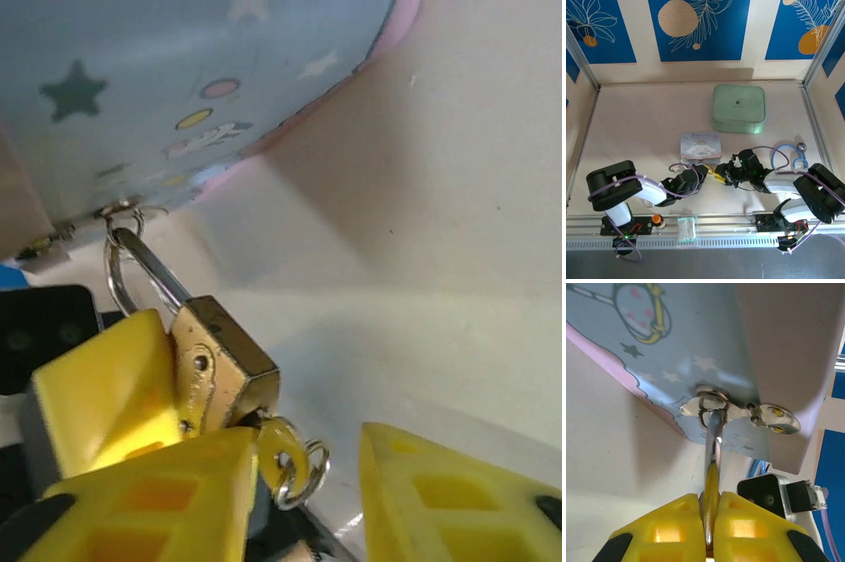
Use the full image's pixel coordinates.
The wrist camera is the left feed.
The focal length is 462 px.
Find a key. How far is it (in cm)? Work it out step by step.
Pixel: (274, 449)
Edge pixels: (284, 418), (284, 483)
Size in pixels = 483 - 418 = 65 px
Actual size ~ 1.2 cm
Distance from the camera = focal length * actual size / size in pixels = 462 * 1.2 / 65 = 8.5 cm
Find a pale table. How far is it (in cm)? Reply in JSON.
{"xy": [487, 211], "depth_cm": 7.3}
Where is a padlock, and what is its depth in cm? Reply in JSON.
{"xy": [221, 365], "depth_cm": 8.8}
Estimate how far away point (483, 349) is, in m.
0.088
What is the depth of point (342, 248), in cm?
11.8
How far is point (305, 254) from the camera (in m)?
0.139
